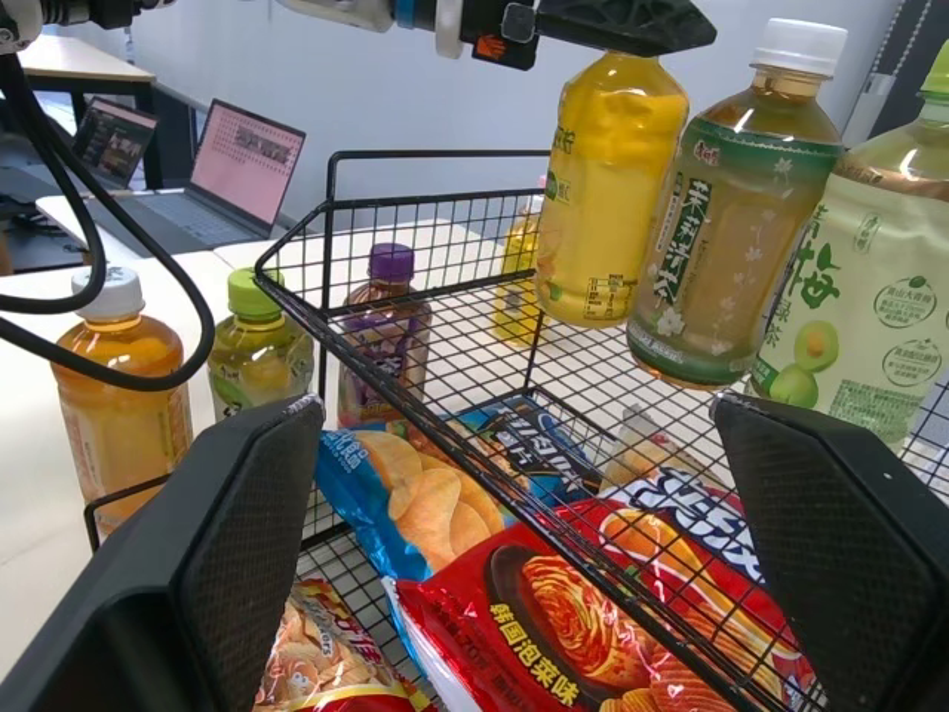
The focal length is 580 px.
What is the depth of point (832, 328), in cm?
20.5
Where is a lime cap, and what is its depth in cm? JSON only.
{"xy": [248, 303], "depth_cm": 30.3}
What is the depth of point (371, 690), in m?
0.231
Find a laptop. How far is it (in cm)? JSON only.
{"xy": [229, 203], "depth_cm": 116.7}
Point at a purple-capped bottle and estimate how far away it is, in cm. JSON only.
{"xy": [390, 333], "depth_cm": 37.4}
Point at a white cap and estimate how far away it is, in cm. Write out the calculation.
Location: (798, 45)
Opposite edges: (762, 40), (841, 53)
Apparent size = sqrt((841 - 762)**2 + (53 - 40)**2) = 80 px
True size ~ 2.7 cm
Distance from the camera = focal length * true size / apparent size = 580 * 2.7 / 80 = 19.6 cm
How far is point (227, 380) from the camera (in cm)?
31.1
